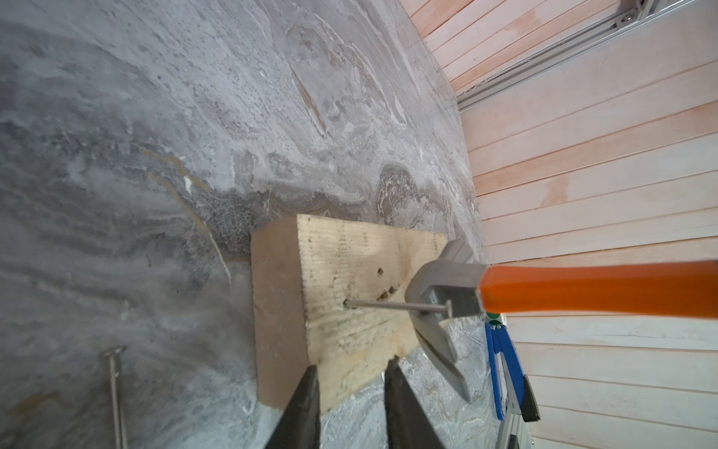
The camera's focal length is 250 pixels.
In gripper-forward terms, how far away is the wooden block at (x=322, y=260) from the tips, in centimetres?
3.4cm
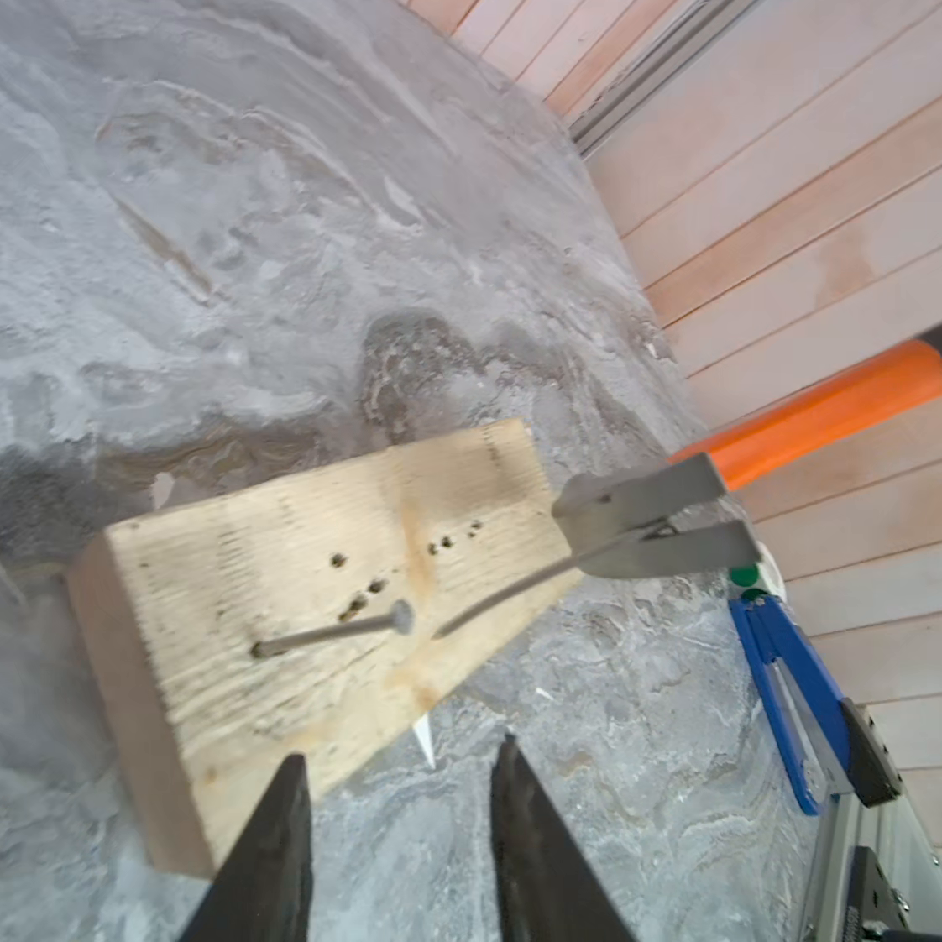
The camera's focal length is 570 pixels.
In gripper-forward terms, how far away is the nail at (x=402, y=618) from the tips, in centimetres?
4.5cm
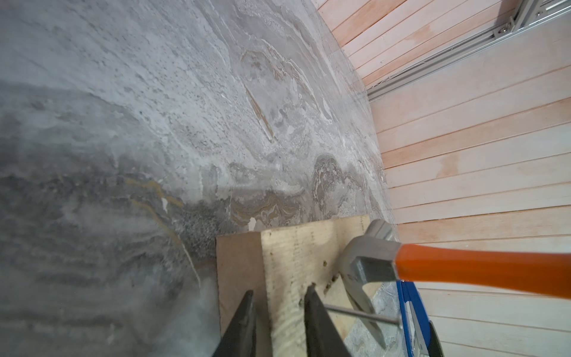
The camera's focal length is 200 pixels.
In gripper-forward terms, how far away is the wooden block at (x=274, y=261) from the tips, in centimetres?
1.1cm
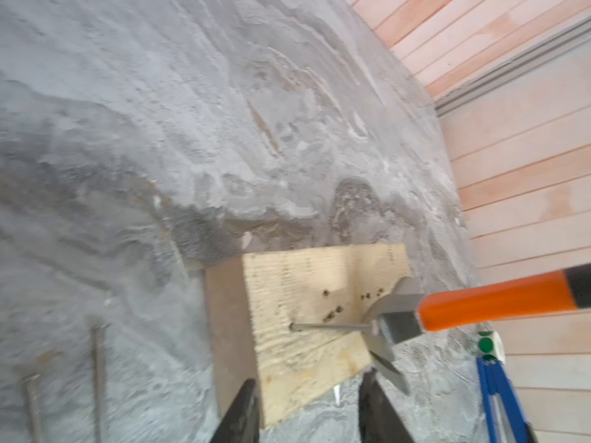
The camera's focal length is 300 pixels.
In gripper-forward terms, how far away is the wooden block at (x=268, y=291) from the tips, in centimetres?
6.2cm
